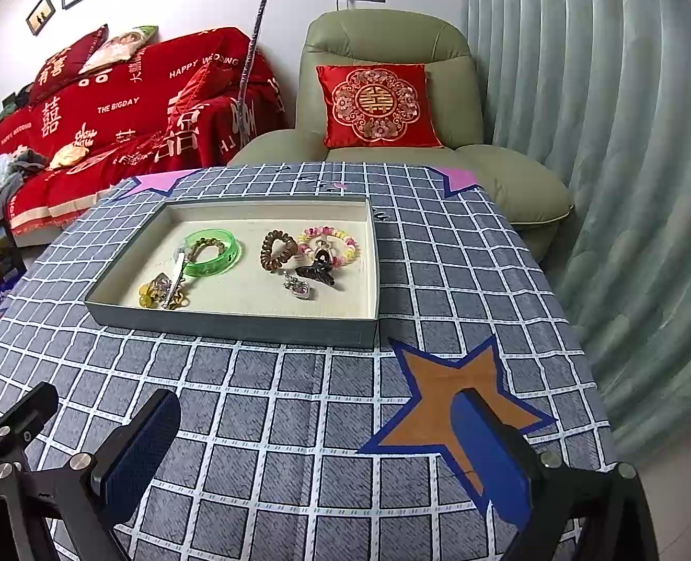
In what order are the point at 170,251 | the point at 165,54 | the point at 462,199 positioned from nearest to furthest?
the point at 170,251 < the point at 462,199 < the point at 165,54

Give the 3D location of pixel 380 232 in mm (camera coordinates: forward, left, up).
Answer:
(406, -45, 61)

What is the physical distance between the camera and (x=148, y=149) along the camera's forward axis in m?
1.027

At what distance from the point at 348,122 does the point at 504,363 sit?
982 mm

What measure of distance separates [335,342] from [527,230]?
74.9 cm

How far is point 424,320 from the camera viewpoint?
0.293m

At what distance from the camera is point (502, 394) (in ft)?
0.764

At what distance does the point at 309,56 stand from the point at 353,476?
1422 millimetres

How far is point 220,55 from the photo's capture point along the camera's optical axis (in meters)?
1.224

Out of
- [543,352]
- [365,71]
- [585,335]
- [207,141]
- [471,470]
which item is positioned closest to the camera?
[471,470]

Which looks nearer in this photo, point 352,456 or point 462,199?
point 352,456

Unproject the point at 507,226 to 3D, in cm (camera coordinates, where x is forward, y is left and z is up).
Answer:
(43.2, -24.1, 8.2)

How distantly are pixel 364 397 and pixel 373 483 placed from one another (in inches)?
2.68

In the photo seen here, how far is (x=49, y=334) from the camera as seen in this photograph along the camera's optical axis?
0.819 feet

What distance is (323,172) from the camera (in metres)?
0.554

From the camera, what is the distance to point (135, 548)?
12.0 cm

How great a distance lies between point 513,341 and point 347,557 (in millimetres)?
235

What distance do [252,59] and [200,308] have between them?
838mm

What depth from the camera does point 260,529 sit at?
15.0 centimetres

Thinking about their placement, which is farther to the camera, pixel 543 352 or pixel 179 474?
pixel 543 352

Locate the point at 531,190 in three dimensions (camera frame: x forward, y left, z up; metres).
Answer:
(0.746, -0.509, 0.249)

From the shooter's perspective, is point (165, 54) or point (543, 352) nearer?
point (543, 352)

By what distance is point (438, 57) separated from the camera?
1.079 metres
